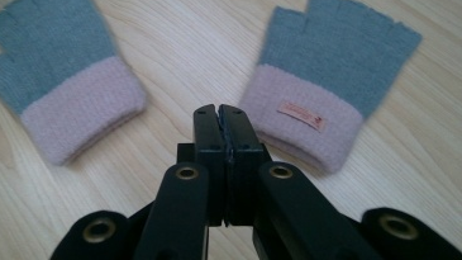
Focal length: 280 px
**Estimate how far from the lens the small label at 289,108 is. In cm, please. Number only.**
19

**will need to grip the pink cuff at 305,122, how wide is it
In cm, please. Number only.**
5

**how long the pink cuff at 305,122 is? In cm, please. Number only.**
8

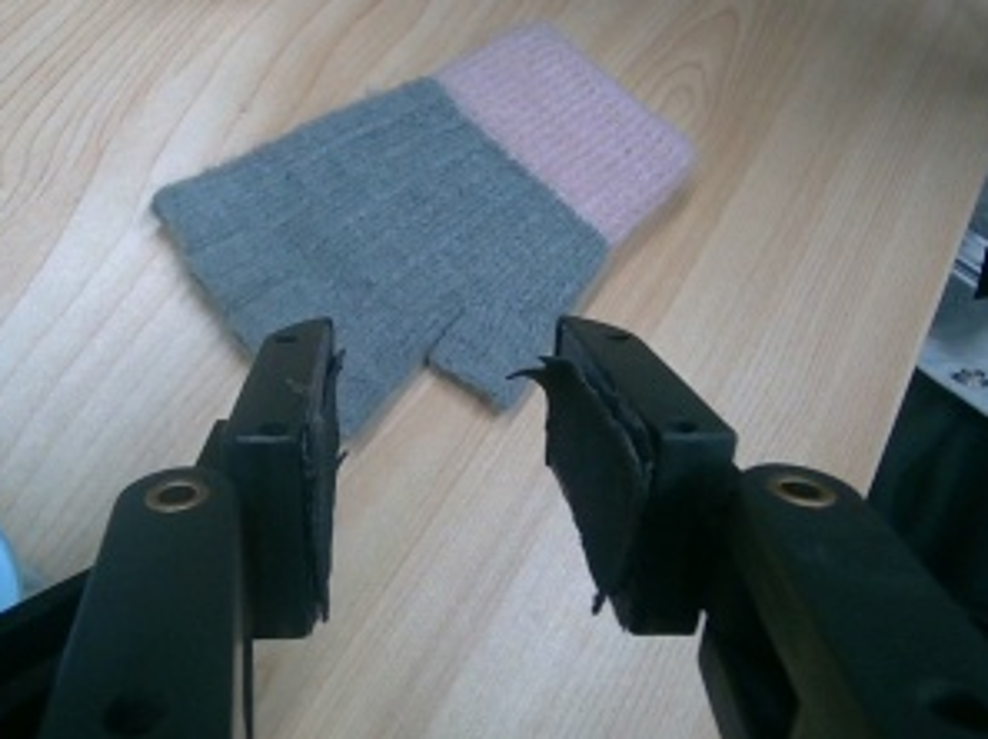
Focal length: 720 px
**Estimate how far from the lens the cloth at 424,218 is. In cm, please. Number only.**
23

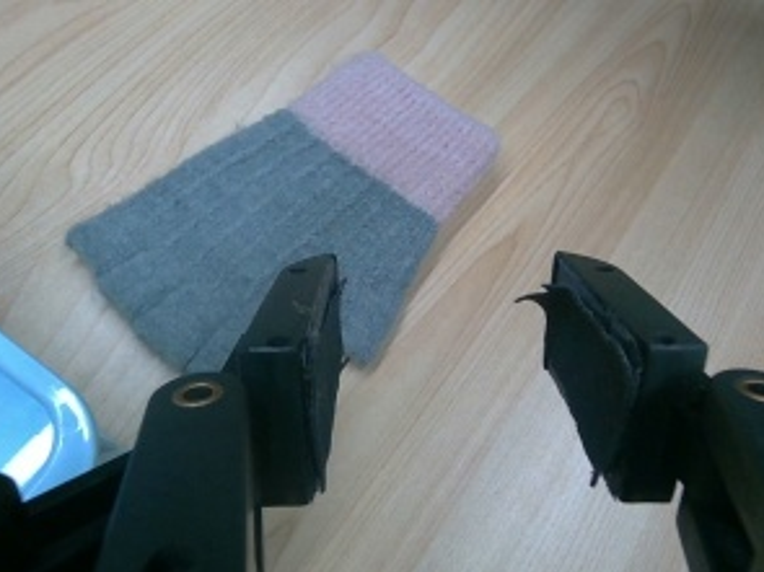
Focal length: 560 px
**Estimate how far from the lens the pink cuff at 420,146 is. In cm, please. Number only.**
25

